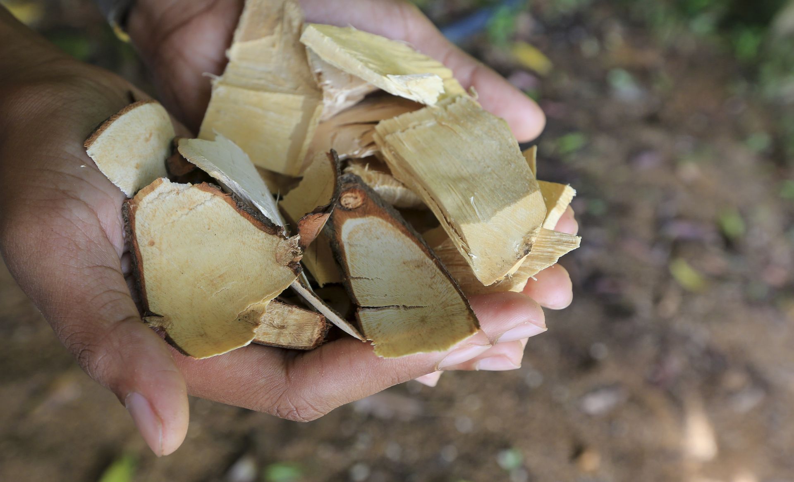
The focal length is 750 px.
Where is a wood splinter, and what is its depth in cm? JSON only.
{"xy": [396, 278], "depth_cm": 17.4}
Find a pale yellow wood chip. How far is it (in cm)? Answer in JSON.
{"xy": [468, 181], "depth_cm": 18.5}
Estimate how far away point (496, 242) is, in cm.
17.4
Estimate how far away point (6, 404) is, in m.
0.239
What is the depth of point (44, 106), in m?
0.172
